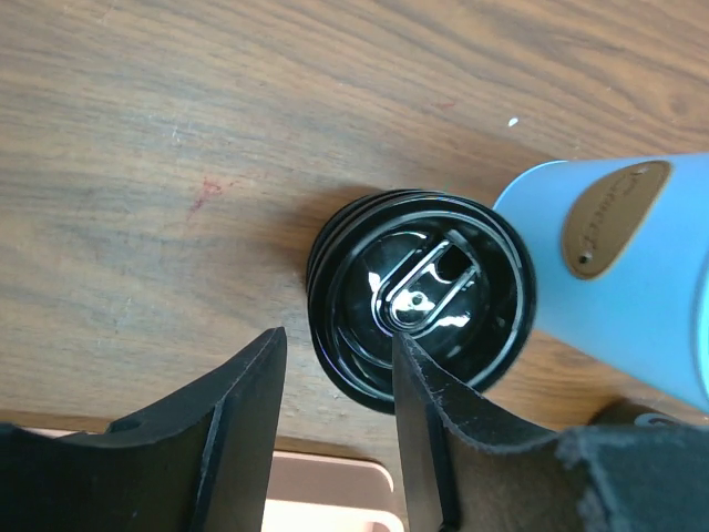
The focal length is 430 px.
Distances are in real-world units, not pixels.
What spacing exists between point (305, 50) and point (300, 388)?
18.2 centimetres

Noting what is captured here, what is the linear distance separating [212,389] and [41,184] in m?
0.171

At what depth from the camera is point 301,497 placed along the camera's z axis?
0.226 metres

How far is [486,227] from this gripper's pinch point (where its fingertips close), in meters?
0.071

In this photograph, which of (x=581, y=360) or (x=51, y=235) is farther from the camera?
(x=581, y=360)

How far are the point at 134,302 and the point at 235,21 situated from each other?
14.7cm

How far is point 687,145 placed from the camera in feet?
0.935

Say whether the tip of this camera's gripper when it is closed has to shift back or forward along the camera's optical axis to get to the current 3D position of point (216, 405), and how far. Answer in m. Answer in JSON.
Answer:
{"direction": "back", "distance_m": 0.064}

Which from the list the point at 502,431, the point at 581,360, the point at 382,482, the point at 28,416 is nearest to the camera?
the point at 502,431

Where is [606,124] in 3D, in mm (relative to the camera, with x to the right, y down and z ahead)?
(153, -90, 267)

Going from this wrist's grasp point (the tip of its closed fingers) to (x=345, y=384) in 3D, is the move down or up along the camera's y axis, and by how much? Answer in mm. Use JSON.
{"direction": "down", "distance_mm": 20}

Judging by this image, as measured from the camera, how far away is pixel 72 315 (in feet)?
0.697

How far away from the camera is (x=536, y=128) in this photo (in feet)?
0.838

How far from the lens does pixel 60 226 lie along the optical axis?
204mm

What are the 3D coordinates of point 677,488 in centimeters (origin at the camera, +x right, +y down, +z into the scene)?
(2.3, 1.6, 3.1)

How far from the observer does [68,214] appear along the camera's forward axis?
8.02 inches

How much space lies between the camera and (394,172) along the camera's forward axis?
0.784 ft

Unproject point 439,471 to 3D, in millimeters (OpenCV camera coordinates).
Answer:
(11, 29, 61)

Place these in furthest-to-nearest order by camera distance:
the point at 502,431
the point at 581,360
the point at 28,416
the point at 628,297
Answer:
1. the point at 581,360
2. the point at 28,416
3. the point at 628,297
4. the point at 502,431

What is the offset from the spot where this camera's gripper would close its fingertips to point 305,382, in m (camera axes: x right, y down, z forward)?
(-0.024, 0.041, 0.101)

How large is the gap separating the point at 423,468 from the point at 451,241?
10.9 cm

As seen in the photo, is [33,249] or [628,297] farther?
[33,249]

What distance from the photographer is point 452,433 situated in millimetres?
68

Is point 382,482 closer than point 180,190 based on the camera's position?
No

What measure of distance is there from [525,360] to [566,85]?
173 millimetres

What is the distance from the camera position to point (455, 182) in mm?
249

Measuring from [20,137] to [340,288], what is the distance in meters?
0.165
